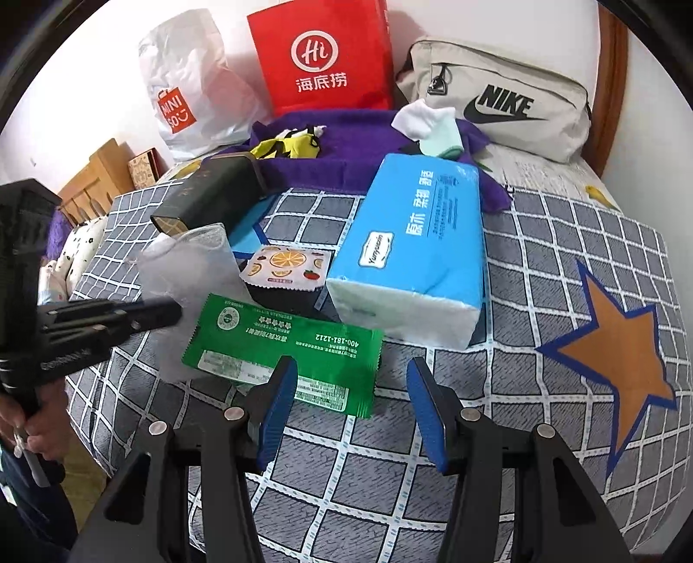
50 cm: is the fruit-print sachet seen at (285, 266) farther than that from the camera? Reply YES or NO.
NO.
Taking 37 cm as the threshold, is the blue tissue pack seen at (415, 247) beyond it from the camera? Reply YES or NO.
NO.
State how much farther from the camera the spot at pixel (236, 254) is than the spot at pixel (189, 296). (Unit: cm) Leave out the unit.
8
Please estimate how far the fruit-print sachet seen at (285, 266) lies from the blue tissue pack seen at (415, 247). (Unit: cm) Leave out the unit.
10
How far does the camera sit from the spot at pixel (442, 174)? (Unit: cm) Leave out the unit.
19
does the spot at pixel (364, 203) sit further than 40 cm away from the lens
Reply YES or NO.
NO.
Depth reading at the spot at pixel (178, 113)? (Unit: cm) Leave out the unit.
34
What depth does the camera see the spot at pixel (182, 417) at? (Unit: cm) Leave out the unit.
16
